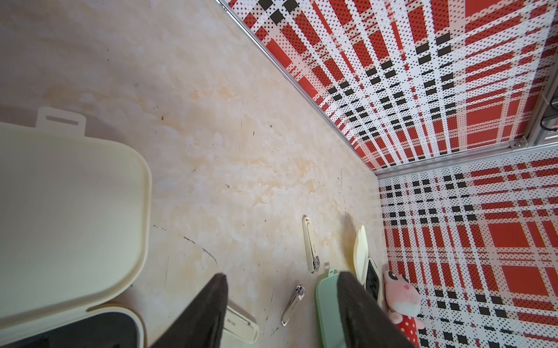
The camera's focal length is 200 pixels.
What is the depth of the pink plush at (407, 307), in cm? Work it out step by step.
True span ≈ 7.8 cm
Edge pixels: (391, 310), (419, 305)
Span in pixels = √((419 - 391)² + (310 - 305)²) = 28 px
Distance from the camera = focal length × true span / span in pixels = 200 × 7.8 / 28 = 55.7 cm
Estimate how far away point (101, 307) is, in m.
0.130
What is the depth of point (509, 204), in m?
0.611
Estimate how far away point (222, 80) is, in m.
0.277
